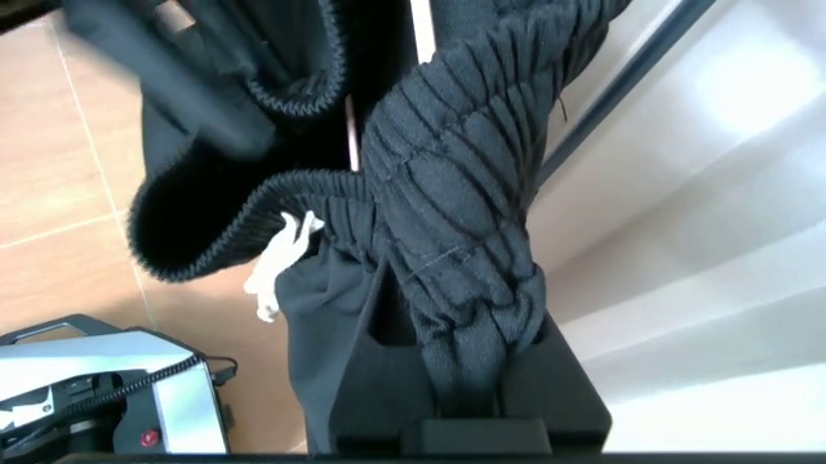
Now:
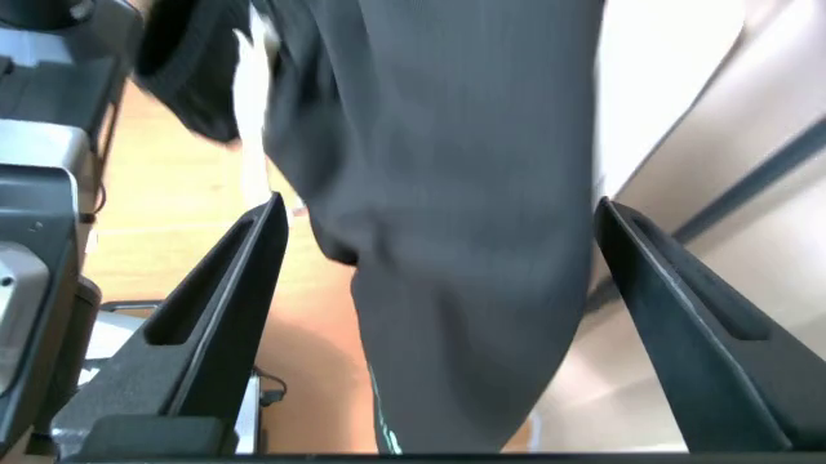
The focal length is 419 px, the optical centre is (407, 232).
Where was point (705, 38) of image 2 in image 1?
out of view
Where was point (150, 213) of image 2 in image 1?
[18, 222]
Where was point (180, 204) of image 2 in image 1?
[52, 204]
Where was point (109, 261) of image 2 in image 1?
out of view
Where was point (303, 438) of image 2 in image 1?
[267, 401]
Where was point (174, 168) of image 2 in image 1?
[30, 164]
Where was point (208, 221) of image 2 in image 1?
[94, 215]
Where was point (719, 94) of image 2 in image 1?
out of view
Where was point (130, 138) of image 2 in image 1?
out of view
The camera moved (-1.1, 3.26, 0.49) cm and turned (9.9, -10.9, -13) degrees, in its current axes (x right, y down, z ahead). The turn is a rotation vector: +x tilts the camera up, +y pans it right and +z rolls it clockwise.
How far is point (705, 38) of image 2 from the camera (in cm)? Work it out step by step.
Match in image 1: out of view, so can't triangulate
Estimated depth ≈ 55.5 cm
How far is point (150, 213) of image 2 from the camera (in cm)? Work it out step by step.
Match in image 1: (18, 222)
Lens distortion: small
Without the rotation = (18, 222) rotated by (-9.9, 10.9, 13) degrees = (149, 224)
Shift in y = 224 − 213 = 11 px
Pixels from centre = 224 − 232 = -8 px
Depth = (focal length × move down − pixels from centre × move ahead) ÷ shift = (419 × 3.26 − (-8) × 0.49) ÷ 11 = (1365.94 − (-3.92)) ÷ 11 = 1369.86 ÷ 11 = 124.5 cm
